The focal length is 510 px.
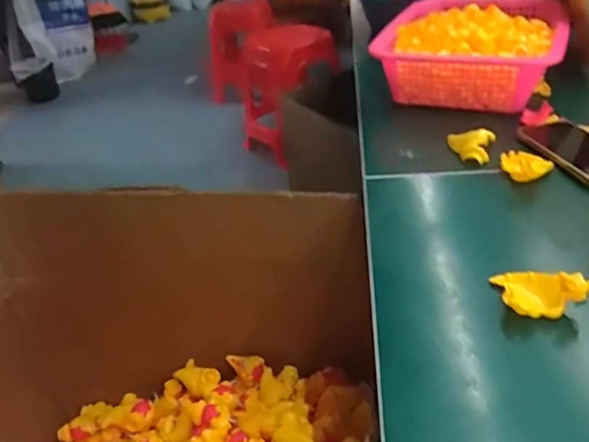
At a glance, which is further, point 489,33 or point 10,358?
point 10,358

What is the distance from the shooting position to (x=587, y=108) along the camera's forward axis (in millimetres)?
822

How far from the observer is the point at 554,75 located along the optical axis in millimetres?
813

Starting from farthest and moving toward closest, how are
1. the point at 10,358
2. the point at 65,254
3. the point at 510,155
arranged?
the point at 10,358, the point at 65,254, the point at 510,155

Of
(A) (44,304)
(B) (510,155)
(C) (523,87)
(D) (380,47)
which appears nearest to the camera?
(B) (510,155)

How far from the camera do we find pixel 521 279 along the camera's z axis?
448 mm

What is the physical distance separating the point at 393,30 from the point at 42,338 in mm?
896

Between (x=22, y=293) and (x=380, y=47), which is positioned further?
(x=22, y=293)

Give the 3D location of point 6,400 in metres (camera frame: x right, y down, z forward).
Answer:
(-0.636, 0.397, 1.125)

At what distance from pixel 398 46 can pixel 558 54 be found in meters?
0.22

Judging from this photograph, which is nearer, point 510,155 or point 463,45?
point 510,155

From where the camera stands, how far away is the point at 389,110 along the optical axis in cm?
86.6

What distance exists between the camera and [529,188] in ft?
1.85

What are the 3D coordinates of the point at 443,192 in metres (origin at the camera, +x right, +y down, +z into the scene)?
(0.174, -0.033, 0.594)

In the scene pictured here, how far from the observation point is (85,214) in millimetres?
776

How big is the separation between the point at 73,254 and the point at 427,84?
0.63 m

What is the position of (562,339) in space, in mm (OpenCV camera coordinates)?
(222, 98, 423)

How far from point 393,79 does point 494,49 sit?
0.14m

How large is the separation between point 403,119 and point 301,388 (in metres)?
0.49

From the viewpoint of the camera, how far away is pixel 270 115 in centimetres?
231.5

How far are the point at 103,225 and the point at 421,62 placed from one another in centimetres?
54.3

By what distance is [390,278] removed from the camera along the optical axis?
0.50m

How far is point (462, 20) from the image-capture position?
2.531 feet
